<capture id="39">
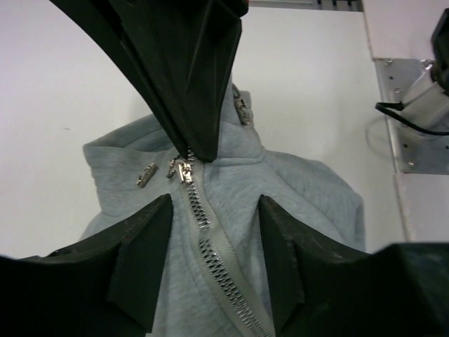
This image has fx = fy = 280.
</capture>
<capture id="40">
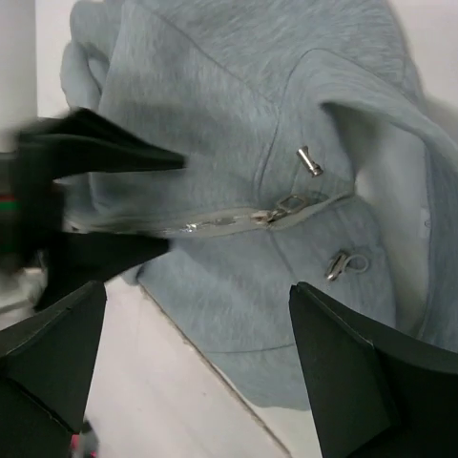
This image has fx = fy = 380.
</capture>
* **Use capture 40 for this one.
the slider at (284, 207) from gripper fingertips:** 15cm
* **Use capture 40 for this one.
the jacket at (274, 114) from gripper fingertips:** 19cm
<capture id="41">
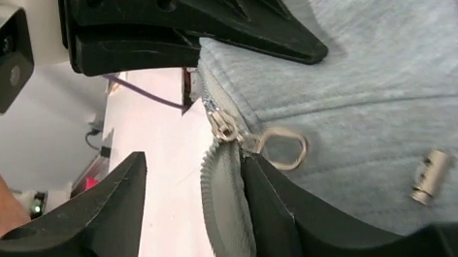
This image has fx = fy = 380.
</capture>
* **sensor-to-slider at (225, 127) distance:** 15cm
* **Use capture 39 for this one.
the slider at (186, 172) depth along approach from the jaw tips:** 1cm
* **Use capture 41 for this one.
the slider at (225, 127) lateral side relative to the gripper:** Right
